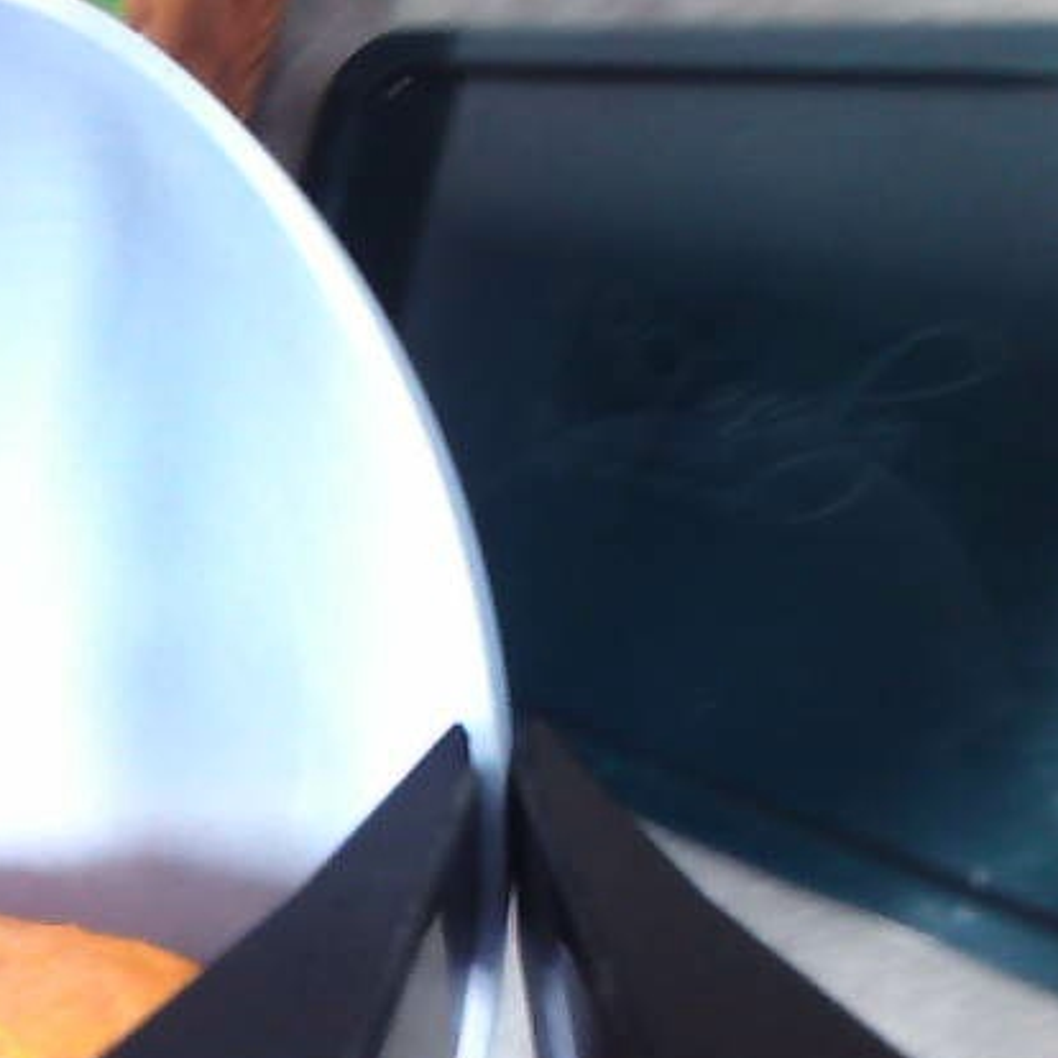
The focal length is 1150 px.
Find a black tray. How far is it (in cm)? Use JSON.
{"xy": [854, 356], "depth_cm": 22.6}
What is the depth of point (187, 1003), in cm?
7.1
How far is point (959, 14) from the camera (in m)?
0.227
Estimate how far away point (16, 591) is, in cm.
17.6
